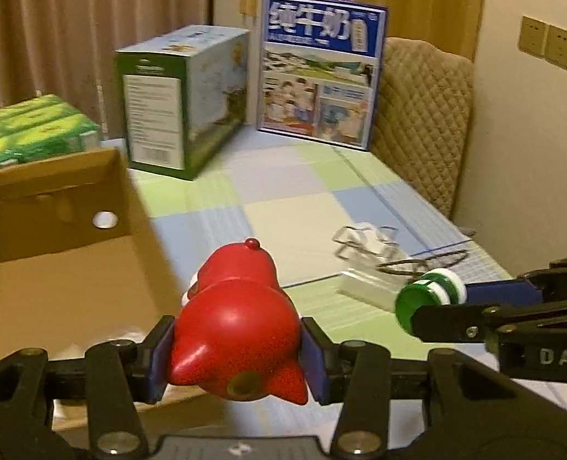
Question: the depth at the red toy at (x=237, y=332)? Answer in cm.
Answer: 12.3 cm.

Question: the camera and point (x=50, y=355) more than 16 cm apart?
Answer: Yes.

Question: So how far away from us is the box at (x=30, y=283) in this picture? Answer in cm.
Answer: 41.4 cm.

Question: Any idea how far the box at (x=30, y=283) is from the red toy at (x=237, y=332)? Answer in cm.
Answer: 40.5 cm.

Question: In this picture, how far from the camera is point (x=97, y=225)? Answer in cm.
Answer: 47.8 cm.

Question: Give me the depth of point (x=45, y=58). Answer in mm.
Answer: 1225 mm.

